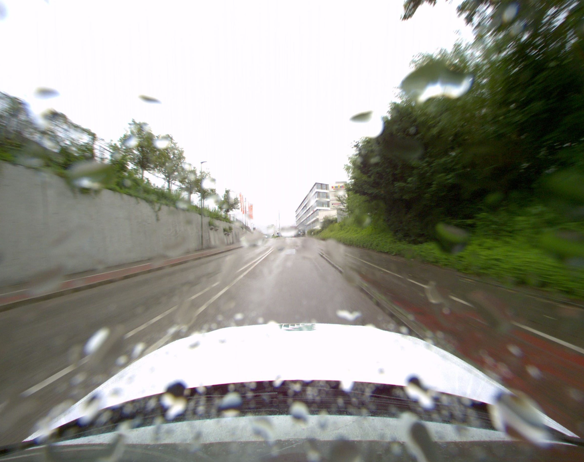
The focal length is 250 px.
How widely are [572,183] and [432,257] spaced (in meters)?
4.34

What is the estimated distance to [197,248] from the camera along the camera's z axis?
21597 mm

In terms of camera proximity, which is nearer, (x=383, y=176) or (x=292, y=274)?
(x=292, y=274)

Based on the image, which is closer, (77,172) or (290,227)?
(77,172)

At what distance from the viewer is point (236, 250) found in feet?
77.0

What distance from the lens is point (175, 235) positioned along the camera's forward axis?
1812cm

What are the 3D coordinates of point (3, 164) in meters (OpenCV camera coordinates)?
(-9.36, -2.14, 7.98)

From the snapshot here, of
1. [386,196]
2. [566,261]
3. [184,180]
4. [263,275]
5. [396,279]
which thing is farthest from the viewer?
[184,180]

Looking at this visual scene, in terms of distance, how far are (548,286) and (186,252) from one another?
65.2 ft

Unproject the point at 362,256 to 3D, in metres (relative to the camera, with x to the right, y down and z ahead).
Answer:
(3.42, 1.24, 12.05)

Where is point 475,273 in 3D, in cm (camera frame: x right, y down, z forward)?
(471, 109, 635)

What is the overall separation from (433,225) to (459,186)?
1.76 m

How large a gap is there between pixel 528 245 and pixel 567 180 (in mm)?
3477

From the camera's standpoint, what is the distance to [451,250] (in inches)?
295

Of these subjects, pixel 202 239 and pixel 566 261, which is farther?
pixel 202 239

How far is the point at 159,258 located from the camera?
15.7 metres

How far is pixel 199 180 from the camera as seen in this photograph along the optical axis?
26.0 m

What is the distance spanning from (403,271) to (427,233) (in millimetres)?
3679

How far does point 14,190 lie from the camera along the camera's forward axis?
7985mm

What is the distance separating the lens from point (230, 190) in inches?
1674

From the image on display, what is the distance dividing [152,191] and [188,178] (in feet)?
16.6

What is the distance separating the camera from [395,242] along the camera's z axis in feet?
37.8

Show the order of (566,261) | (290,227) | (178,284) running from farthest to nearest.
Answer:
1. (290,227)
2. (178,284)
3. (566,261)
